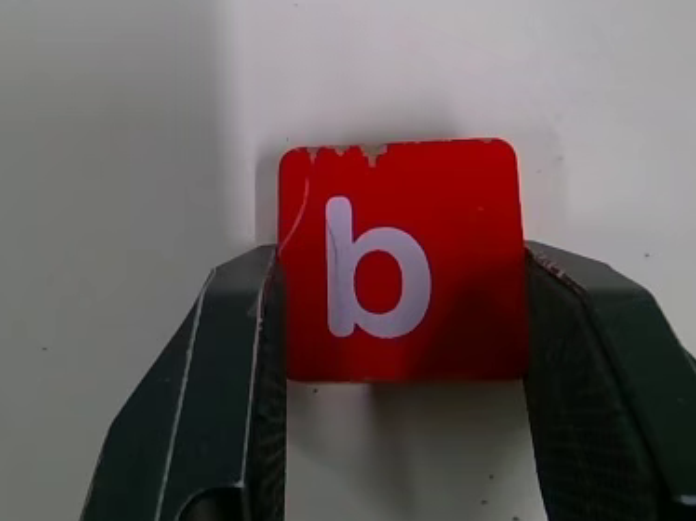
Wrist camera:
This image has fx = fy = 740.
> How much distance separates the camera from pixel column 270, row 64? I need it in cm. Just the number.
11.3
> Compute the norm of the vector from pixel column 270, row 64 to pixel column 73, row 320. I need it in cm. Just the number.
4.9
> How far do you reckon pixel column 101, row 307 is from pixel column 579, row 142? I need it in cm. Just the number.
7.4
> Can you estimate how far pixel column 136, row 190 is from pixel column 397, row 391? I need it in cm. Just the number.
4.7
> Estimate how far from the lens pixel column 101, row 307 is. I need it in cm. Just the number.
10.2
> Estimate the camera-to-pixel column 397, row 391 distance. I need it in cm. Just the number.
10.0
